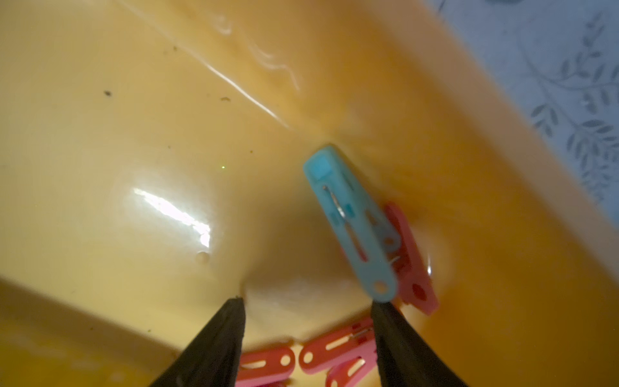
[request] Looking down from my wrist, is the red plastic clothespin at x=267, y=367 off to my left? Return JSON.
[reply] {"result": true}
